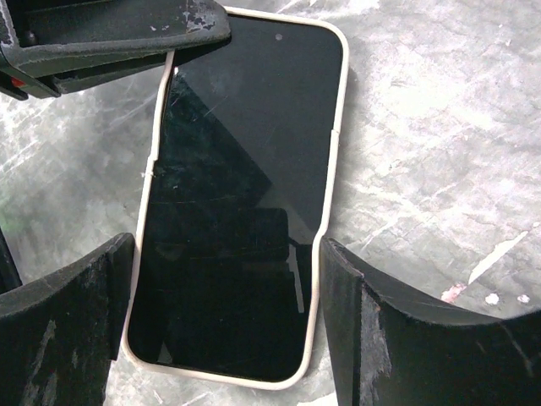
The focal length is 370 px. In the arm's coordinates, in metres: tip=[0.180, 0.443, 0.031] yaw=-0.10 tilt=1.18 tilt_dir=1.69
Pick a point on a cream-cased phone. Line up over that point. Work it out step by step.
Cream-cased phone: at (243, 186)
Spot straight below the gripper: (230, 247)
Offset right in the picture ≈ 0.008 m
Offset up in the picture ≈ 0.024 m
Picture right, in the arm's axes = (cos(yaw), sin(yaw)) = (cos(-0.10), sin(-0.10)) = (0.995, -0.100)
Picture up, in the arm's axes = (-sin(yaw), cos(yaw)) = (0.100, 0.995)
Move = offset right * picture right + offset up * picture up = 0.008 * (0.995, -0.100) + 0.024 * (0.100, 0.995) = (0.010, 0.023) m
Goal = tip + move = (0.180, 0.443) + (0.010, 0.023) = (0.190, 0.466) m
Length of the move = sqrt(0.010^2 + 0.023^2) = 0.025 m
Lined up before moving (within 0.02 m)? 0.025 >= 0.02, so no
